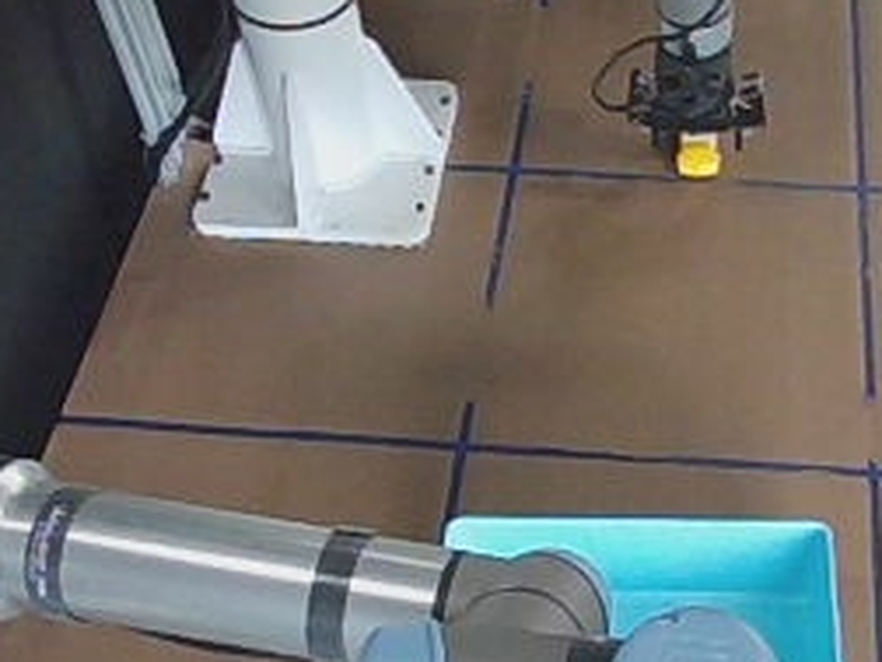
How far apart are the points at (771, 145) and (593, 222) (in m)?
0.24
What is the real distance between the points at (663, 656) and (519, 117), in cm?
112.6
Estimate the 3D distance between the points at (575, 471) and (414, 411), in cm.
17.8
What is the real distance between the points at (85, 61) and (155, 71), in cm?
12.8
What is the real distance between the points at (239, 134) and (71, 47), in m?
0.20
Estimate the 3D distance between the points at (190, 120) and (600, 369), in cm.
54.6
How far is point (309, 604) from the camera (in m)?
0.70
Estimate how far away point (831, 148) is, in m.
1.50
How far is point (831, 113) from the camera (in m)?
1.54
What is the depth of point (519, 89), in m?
1.57
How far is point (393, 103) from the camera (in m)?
1.42
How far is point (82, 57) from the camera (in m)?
1.45
